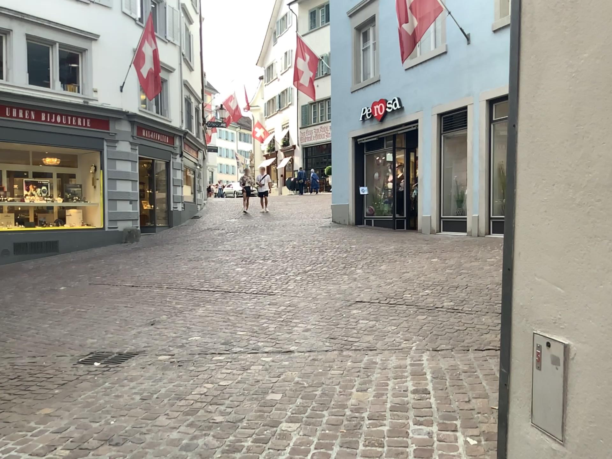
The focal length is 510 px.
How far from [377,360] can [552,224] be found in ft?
7.93

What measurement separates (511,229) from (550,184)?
224 mm

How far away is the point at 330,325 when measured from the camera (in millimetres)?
4945

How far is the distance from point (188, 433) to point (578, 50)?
2438 millimetres

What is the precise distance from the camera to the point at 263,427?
8.85 feet

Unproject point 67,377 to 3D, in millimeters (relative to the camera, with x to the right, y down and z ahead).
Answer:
(-1760, 1113, 3816)

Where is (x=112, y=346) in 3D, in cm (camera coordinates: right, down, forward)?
(-177, 110, 477)

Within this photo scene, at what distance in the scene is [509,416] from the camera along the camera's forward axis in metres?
1.70

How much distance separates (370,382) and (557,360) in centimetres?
192

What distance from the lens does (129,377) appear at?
3.75 m

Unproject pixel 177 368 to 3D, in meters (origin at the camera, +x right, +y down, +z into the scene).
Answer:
(-0.97, 1.08, 3.95)

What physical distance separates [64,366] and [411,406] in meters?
2.88

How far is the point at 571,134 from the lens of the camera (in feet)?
4.79

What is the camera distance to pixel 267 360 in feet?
13.0

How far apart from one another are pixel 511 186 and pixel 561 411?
71cm

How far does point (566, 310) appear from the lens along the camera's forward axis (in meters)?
1.47

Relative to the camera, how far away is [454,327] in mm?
4484

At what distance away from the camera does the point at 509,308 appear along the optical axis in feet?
5.61
